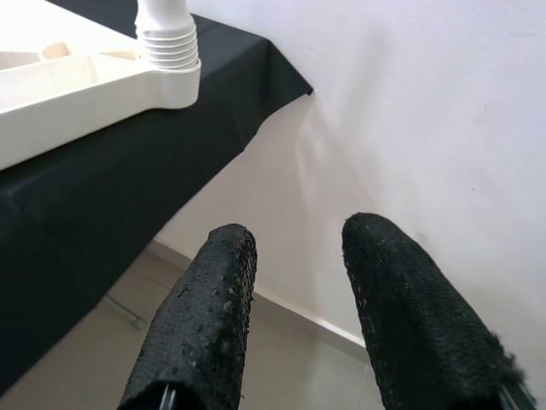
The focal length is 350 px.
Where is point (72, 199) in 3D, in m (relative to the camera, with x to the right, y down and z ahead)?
(-0.145, -0.003, 0.248)

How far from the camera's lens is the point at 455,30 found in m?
0.409

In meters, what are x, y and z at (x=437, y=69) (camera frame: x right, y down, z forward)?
(0.201, -0.168, 0.436)

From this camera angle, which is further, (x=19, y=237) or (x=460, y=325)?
(x=19, y=237)

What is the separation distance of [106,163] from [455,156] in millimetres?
437

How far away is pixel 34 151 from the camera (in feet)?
0.763

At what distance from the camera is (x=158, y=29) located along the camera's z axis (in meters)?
0.266

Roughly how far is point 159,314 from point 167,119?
0.909 feet

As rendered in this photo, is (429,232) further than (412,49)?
Yes

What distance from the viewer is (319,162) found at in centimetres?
57.0

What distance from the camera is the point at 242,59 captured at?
41.7 centimetres

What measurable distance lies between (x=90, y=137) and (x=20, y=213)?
2.96 inches

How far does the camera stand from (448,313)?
61mm

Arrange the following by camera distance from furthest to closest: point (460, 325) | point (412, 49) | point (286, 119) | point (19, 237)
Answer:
1. point (286, 119)
2. point (412, 49)
3. point (19, 237)
4. point (460, 325)

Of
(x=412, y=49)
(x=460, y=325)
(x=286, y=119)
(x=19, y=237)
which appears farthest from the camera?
(x=286, y=119)

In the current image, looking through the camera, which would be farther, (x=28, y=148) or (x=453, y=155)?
(x=453, y=155)

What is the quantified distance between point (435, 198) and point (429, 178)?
3.5 centimetres

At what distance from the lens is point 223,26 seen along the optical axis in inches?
19.11

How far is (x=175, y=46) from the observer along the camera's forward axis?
0.278 meters

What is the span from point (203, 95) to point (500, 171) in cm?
40.2

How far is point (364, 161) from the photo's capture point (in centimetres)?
53.9

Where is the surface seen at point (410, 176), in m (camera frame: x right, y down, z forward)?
(0.201, -0.041, 0.525)

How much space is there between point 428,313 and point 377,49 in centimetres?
45.6
